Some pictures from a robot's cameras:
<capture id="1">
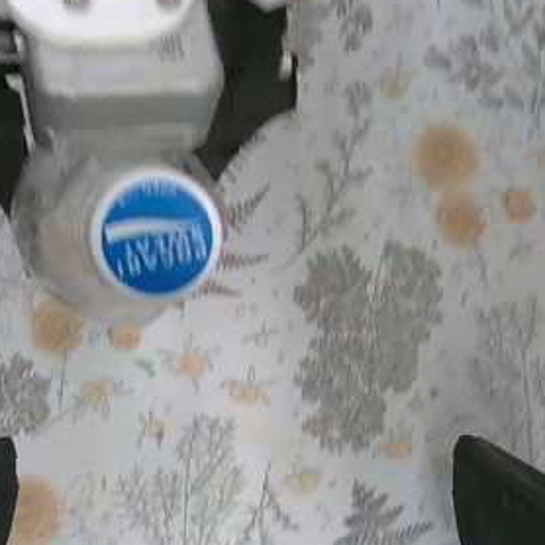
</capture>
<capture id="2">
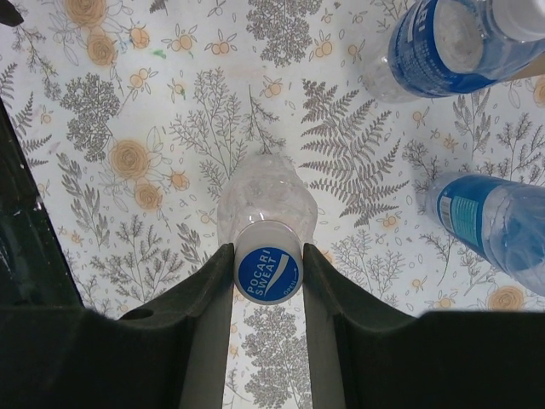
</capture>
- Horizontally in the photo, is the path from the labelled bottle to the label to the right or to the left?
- left
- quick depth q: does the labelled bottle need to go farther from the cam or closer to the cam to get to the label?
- closer
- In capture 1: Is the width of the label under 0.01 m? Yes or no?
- no
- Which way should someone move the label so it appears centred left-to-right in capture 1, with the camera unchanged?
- right
